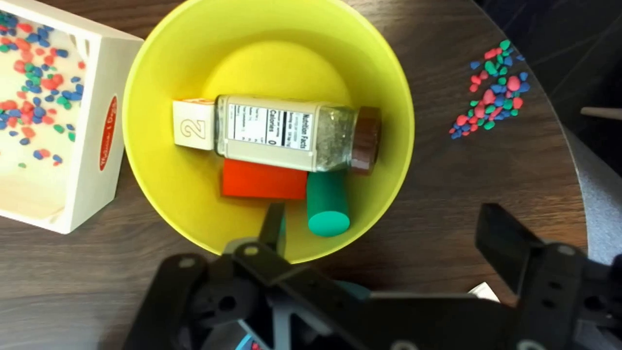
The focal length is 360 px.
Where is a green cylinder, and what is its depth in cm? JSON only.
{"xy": [327, 202], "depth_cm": 23.9}
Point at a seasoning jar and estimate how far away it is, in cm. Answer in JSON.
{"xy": [303, 135], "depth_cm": 22.2}
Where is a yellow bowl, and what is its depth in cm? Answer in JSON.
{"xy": [297, 49], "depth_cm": 26.0}
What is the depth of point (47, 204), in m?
0.257
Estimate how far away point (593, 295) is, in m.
0.112
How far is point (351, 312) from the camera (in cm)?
8.1
